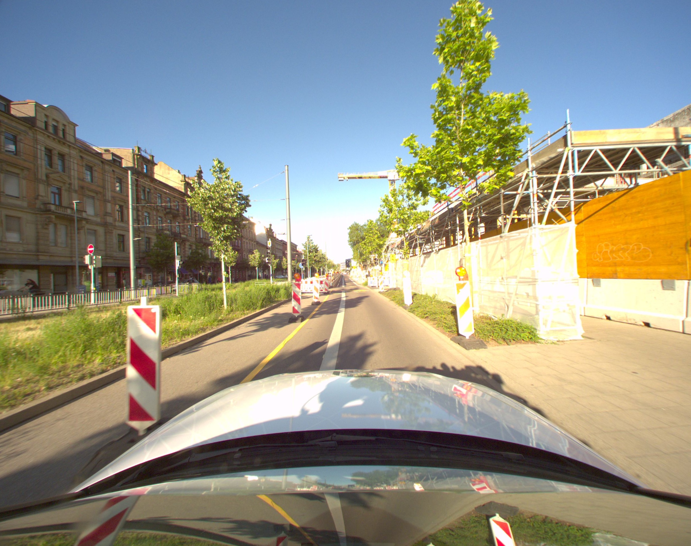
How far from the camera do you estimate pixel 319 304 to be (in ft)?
42.1

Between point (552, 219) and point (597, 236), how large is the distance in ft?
4.78

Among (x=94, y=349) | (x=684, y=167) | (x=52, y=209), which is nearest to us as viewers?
(x=94, y=349)

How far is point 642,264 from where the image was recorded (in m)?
5.62

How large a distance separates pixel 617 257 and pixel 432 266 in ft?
19.9

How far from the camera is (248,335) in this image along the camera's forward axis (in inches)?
258

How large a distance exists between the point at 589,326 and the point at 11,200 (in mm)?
40307

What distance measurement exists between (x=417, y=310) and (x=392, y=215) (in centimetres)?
787

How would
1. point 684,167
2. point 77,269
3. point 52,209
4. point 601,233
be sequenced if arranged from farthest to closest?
1. point 52,209
2. point 77,269
3. point 601,233
4. point 684,167

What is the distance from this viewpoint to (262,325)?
25.3 feet

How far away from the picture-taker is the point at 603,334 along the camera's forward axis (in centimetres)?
508

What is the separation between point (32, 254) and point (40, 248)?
91 centimetres

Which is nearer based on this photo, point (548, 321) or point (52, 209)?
point (548, 321)

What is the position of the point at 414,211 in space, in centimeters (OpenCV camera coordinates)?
(378, -344, 1512)

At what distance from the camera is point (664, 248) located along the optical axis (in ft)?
17.1

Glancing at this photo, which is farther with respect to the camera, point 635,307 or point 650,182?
point 635,307

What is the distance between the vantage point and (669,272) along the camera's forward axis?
202 inches

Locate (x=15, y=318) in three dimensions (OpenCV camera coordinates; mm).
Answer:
(-13972, 1922, 10792)

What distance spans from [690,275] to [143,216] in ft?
168

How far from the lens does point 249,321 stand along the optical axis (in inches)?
337

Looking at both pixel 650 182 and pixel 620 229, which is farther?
pixel 620 229

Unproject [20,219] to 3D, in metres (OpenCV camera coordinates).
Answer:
(-30.48, -4.73, 23.87)

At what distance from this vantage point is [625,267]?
595 cm
